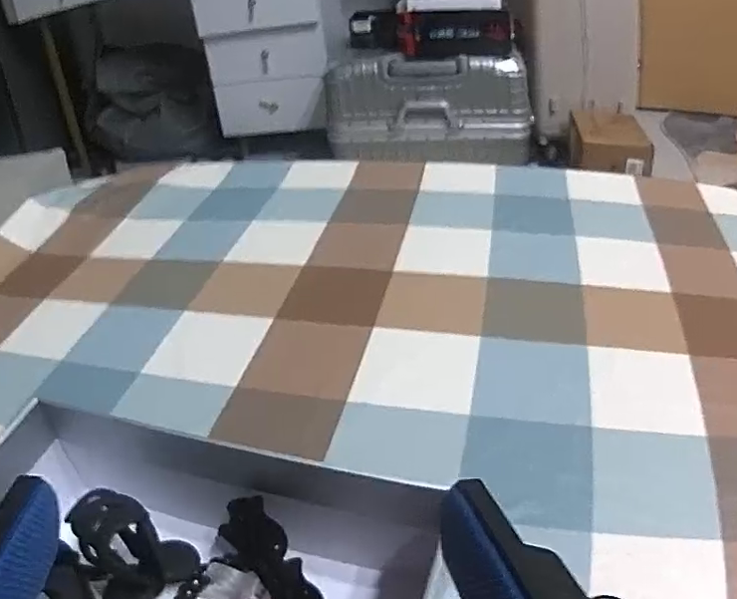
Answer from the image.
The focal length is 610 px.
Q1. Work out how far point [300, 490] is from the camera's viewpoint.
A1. 21.4 cm

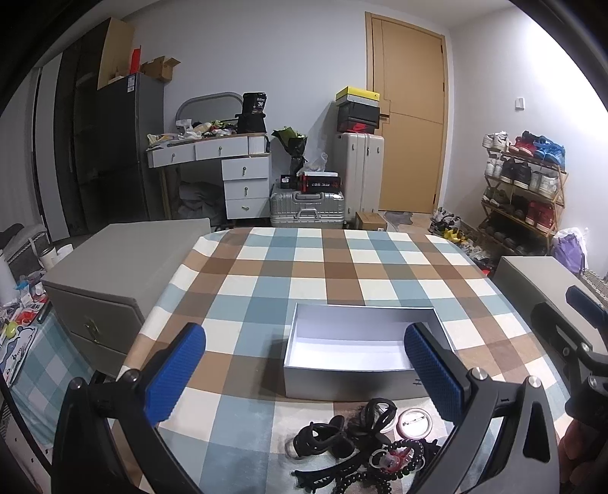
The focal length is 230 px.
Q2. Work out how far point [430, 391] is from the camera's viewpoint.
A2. 7.3 cm

